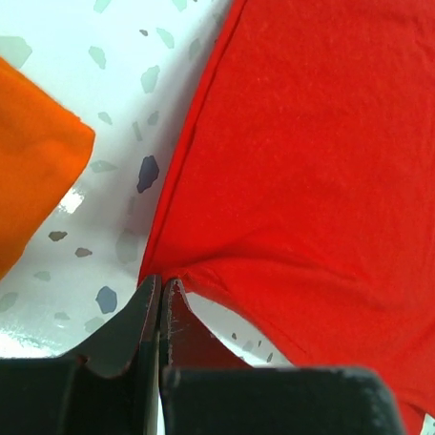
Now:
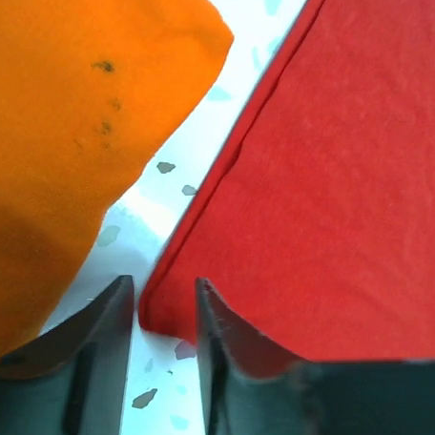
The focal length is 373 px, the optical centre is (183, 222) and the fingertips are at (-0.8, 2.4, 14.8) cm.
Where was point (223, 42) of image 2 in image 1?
[86, 138]
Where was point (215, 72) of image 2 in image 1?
[82, 163]
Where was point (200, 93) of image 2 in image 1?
[69, 183]
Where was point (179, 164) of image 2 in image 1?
[70, 232]
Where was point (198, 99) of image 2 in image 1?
[67, 188]
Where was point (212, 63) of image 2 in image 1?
[77, 156]
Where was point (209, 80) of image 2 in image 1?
[76, 170]
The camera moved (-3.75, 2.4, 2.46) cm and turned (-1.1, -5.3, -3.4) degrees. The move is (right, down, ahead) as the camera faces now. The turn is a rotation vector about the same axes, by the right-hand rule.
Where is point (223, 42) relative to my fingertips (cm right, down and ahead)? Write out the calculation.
In image 1: (86, 138)
Lens distortion: small
Corrected for the turn = (86, 138) rotated by (1.1, 5.3, 3.4) degrees = (127, 128)
Parallax in x = 127 - 223 = -96 px
Pixels from centre = 127 - 183 = -56 px
Depth = (focal length * move right - pixels from centre * move ahead) / parallax = (373 * (-3.75) - (-56) * 2.46) / (-96) = (-1398.75 - (-137.76)) / (-96) = -1260.99 / (-96) = 13.1 cm
Right of the camera = (x - centre x) * depth / focal length = (223 - 183) * 13.1 / 373 = 1.4 cm
Down from the camera = (y - centre y) * depth / focal length = (42 - 222) * 13.1 / 373 = -6.3 cm
From the fingertips = (right, down, depth) - fingertips = (1.4, -6.3, 13.1) - (-0.8, 2.4, 14.8) = (2.2, -8.7, -1.7) cm
Is that point where the fingertips would close? no
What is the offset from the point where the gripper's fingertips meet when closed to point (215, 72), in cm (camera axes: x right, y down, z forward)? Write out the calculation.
In image 1: (82, 163)
Lens distortion: small
Corrected for the turn = (82, 163) rotated by (1.1, 5.3, 3.4) degrees = (122, 152)
Parallax in x = 122 - 215 = -93 px
Pixels from centre = 122 - 183 = -61 px
Depth = (focal length * move right - pixels from centre * move ahead) / parallax = (373 * (-3.75) - (-61) * 2.46) / (-93) = (-1398.75 - (-150.06)) / (-93) = -1248.69 / (-93) = 13.4 cm
Right of the camera = (x - centre x) * depth / focal length = (215 - 183) * 13.4 / 373 = 1.1 cm
Down from the camera = (y - centre y) * depth / focal length = (72 - 222) * 13.4 / 373 = -5.4 cm
From the fingertips = (right, down, depth) - fingertips = (1.1, -5.4, 13.4) - (-0.8, 2.4, 14.8) = (1.9, -7.8, -1.4) cm
Is that point where the fingertips would close? no
